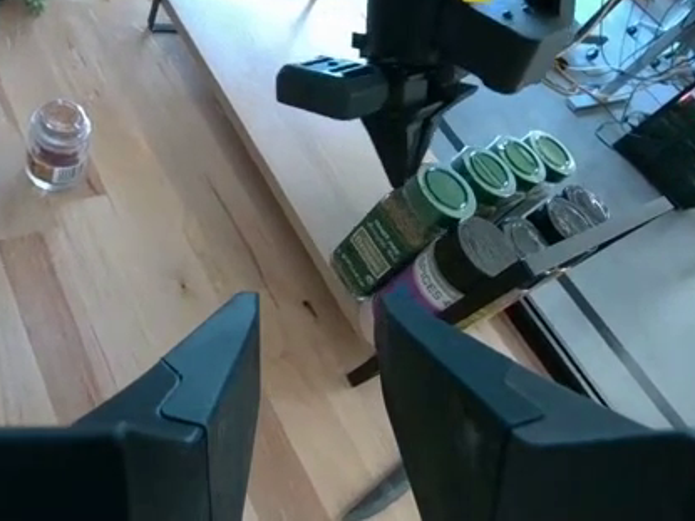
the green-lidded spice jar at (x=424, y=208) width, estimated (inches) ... 1.6
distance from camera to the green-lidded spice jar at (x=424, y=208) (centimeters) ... 33.2
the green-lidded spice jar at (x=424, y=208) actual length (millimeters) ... 112
